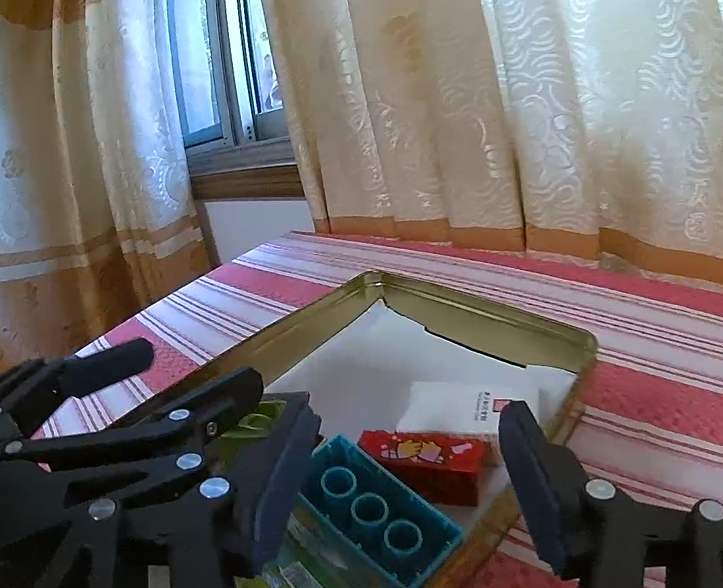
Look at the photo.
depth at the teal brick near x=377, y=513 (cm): 13
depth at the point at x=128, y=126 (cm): 73
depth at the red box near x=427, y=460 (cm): 18
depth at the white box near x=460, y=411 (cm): 21
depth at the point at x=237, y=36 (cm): 76
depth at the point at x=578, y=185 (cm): 36
